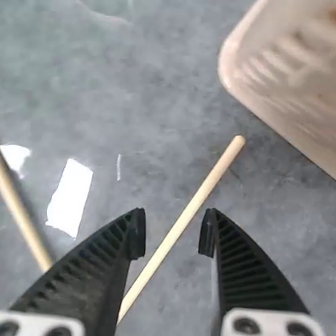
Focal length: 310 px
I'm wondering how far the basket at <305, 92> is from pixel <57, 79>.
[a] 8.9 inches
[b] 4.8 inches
b
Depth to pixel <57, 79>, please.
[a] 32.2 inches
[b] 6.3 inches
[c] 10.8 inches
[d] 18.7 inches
b
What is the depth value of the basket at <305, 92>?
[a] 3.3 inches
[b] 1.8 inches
a
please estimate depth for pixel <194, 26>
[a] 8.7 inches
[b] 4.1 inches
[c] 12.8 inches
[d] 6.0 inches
d
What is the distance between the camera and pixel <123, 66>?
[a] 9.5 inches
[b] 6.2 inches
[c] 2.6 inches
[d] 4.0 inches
b
